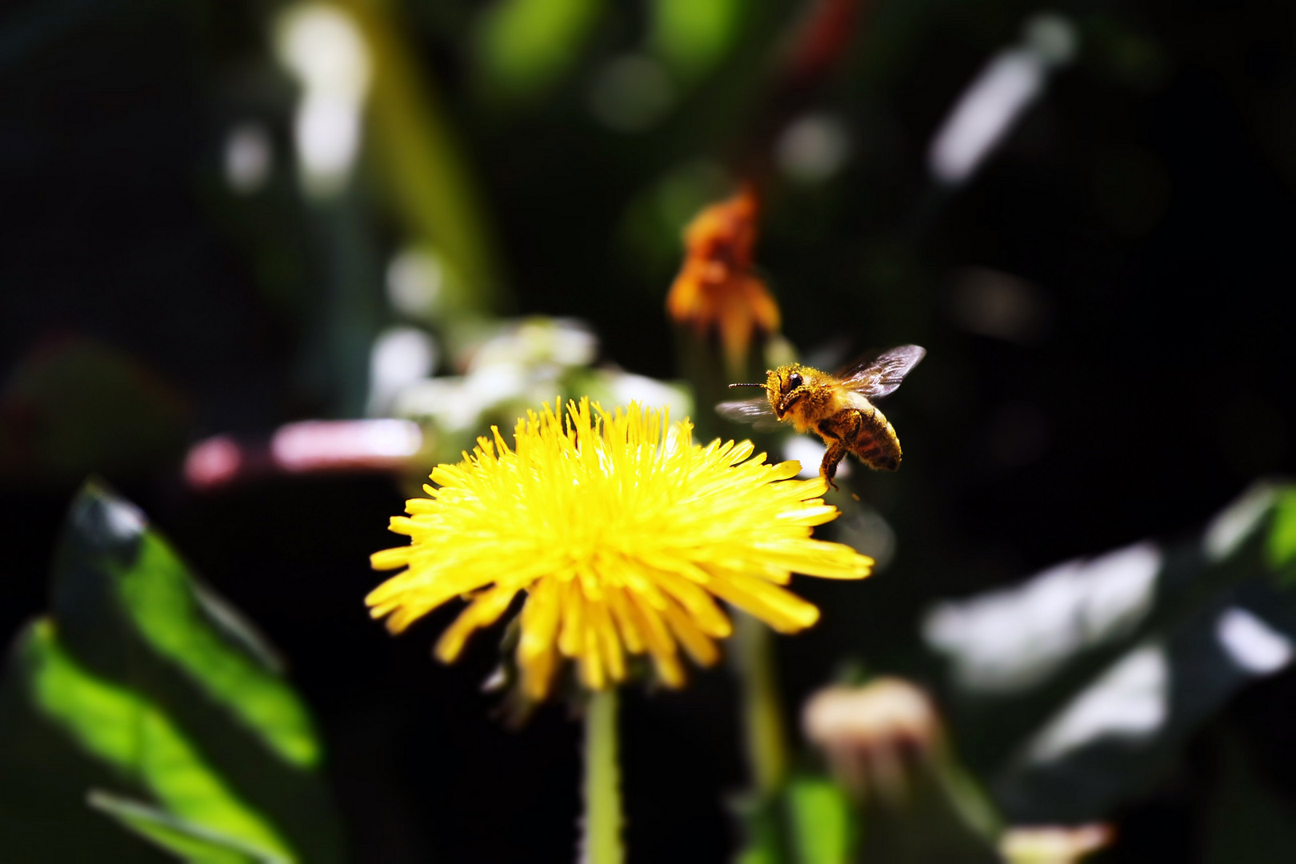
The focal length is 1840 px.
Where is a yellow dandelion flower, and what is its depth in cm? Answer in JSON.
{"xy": [608, 543], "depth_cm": 13.0}
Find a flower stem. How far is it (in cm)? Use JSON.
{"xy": [760, 704], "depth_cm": 18.3}
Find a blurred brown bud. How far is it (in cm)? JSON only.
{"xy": [723, 278], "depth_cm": 16.8}
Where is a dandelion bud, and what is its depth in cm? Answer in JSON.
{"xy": [873, 734], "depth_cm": 17.0}
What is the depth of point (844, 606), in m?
0.210
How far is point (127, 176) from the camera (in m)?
0.249
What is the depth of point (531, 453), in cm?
14.0
